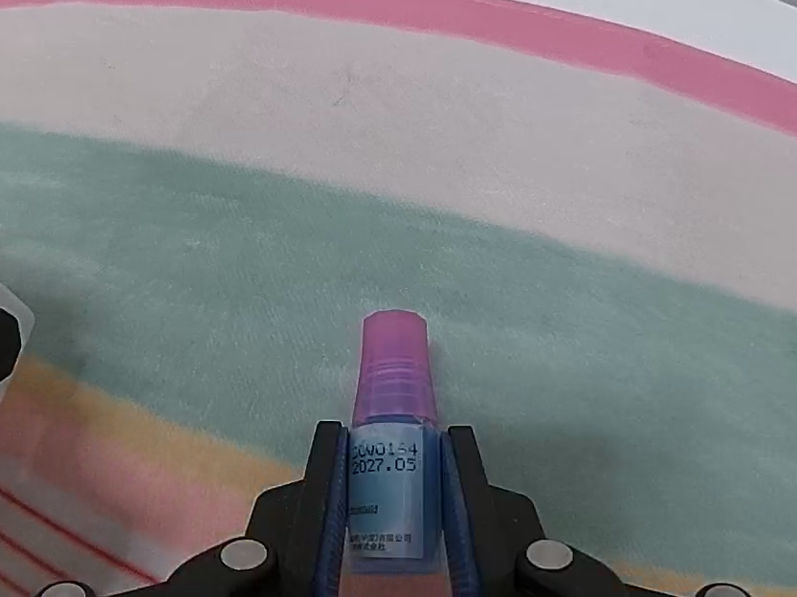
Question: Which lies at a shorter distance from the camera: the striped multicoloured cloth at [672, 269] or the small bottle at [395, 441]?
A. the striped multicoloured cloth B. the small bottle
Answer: B

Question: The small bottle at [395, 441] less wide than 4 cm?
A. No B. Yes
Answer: B

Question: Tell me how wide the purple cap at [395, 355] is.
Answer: 1.5 cm

